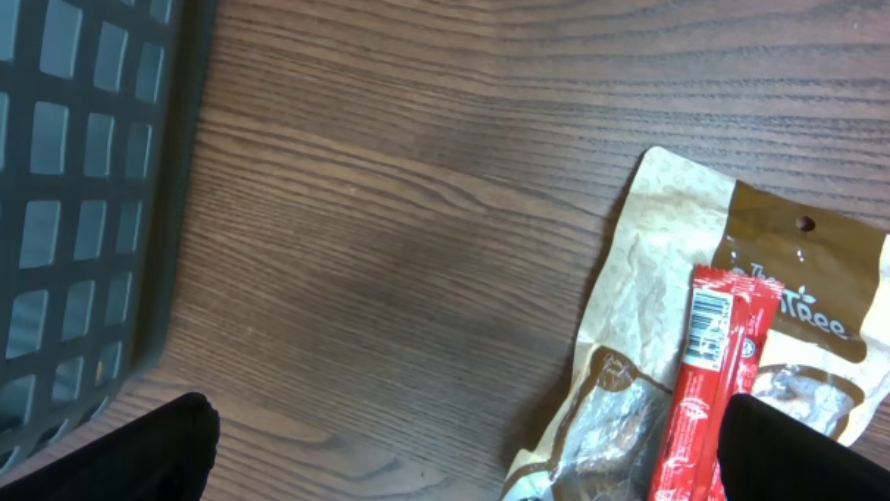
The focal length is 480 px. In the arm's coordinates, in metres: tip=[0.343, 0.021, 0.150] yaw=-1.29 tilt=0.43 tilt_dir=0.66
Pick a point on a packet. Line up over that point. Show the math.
Packet: pixel (845, 353)
Where the gripper would land: (507, 300)
Gap right in the picture ≈ 0.147 m
Gap up in the picture ≈ -0.013 m
Picture right, in the arm's axes = (cos(yaw), sin(yaw)) = (cos(-1.29), sin(-1.29)) = (0.277, -0.961)
Picture up, in the arm's axes = (-sin(yaw), cos(yaw)) = (0.961, 0.277)
Move = gap right · picture right + gap up · picture up = 0.147 · (0.277, -0.961) + (-0.013) · (0.961, 0.277) = (0.028, -0.145) m
Goal = tip + move = (0.343, 0.021) + (0.028, -0.145) = (0.371, -0.124) m
Distance to move = √(0.028² + (-0.145)²) = 0.148 m
Lined up to begin with (within 0.02 m)? 0.148 ≥ 0.02, so no
